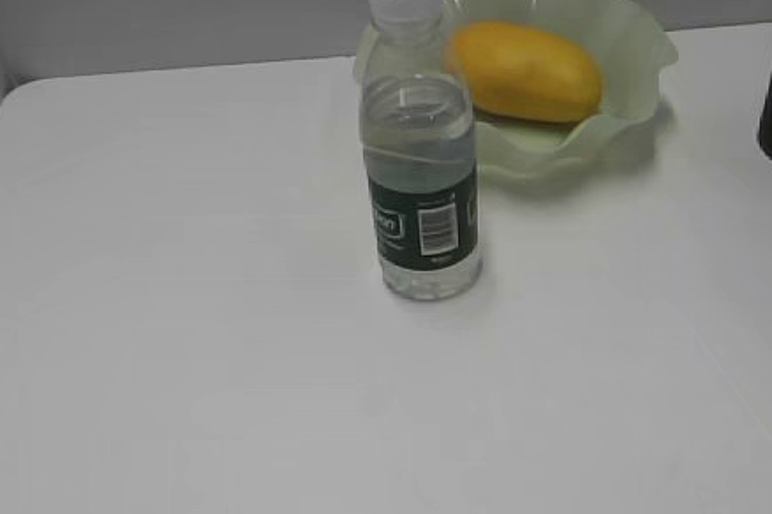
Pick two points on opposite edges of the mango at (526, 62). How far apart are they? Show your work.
Physical span ≈ 6.0 cm
Endpoints: (515, 116), (534, 28)
Apparent span = √((534 - 515)² + (116 - 28)²) = 90 px
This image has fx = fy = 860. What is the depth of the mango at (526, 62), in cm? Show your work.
Distance = focal length × physical span / apparent span = 860 × 6.0 / 90 = 57.3 cm
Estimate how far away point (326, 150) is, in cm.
60.6
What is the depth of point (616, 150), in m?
0.595
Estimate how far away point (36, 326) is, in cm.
49.7
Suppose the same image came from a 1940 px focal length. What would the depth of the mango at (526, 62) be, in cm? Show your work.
Distance = focal length × physical span / apparent span = 1940 × 6.0 / 90 = 129.3 cm
